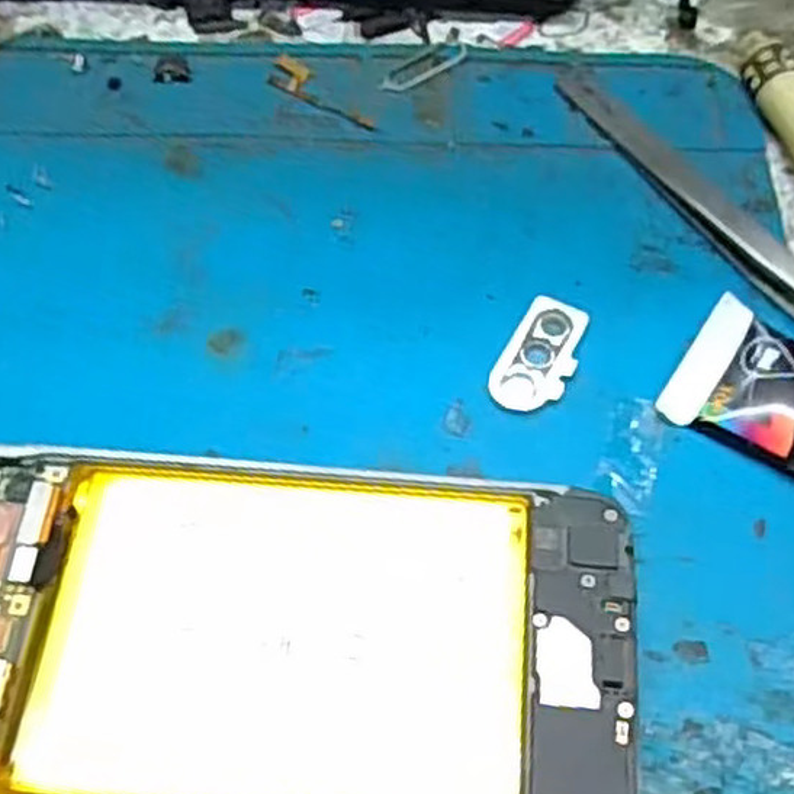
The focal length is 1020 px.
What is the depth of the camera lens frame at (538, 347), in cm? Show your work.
Endpoints: (569, 304), (510, 413)
True span ≈ 2.7 cm
Span in the image = √((569 − 510)² + (413 − 304)²) = 124 px
Distance from the camera = focal length × true span ÷ span in the image = 1020 × 2.7 ÷ 124 = 22.2 cm
